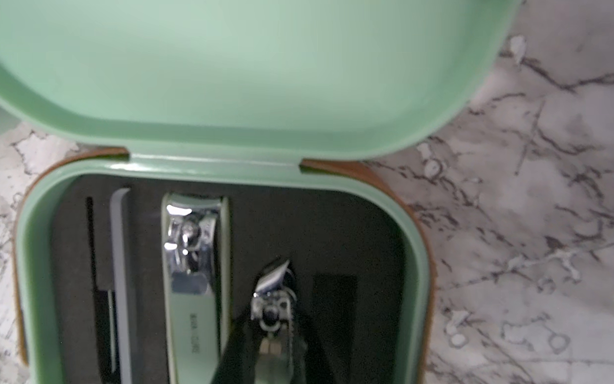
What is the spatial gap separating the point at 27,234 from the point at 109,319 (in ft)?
0.104

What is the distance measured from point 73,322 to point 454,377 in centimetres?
11.9

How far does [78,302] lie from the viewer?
94mm

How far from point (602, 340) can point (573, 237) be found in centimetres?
3.3

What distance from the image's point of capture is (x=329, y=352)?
100mm

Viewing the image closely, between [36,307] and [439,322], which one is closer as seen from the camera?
[36,307]

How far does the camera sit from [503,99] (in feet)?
0.312

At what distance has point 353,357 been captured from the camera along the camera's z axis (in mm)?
100

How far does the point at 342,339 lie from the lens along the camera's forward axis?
98mm

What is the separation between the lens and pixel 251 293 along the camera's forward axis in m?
0.094

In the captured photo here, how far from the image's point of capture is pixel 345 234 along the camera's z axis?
0.089 m

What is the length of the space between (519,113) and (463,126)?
0.049ft

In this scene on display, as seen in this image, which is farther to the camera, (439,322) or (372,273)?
(439,322)

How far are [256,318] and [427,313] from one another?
4.4 centimetres

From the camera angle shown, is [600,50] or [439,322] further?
[439,322]

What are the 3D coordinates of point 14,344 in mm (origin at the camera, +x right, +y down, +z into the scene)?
(-105, 51, 116)

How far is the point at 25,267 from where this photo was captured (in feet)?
0.279

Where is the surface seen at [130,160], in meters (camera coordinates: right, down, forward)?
(-0.040, -0.007, 0.071)

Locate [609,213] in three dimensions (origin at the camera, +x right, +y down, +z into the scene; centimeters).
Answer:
(8.5, 0.5, 10.5)

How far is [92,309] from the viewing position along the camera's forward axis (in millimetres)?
95
